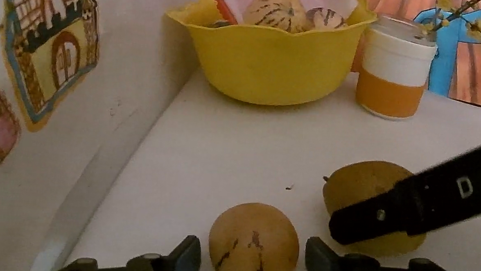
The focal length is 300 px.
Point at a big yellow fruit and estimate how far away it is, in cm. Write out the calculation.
Location: (253, 240)
Edge pixels: (209, 249), (299, 249)
Size in pixels = 299 - 209 = 90 px
Physical size ~ 4.3 cm
Depth = focal length * physical size / size in pixels = 300 * 4.3 / 90 = 14.3 cm
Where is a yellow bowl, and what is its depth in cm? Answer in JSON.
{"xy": [260, 65], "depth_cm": 24.7}
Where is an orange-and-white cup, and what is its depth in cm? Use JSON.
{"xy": [398, 55], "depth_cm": 26.2}
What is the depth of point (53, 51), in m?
0.113
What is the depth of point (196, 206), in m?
0.195
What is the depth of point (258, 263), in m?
0.130
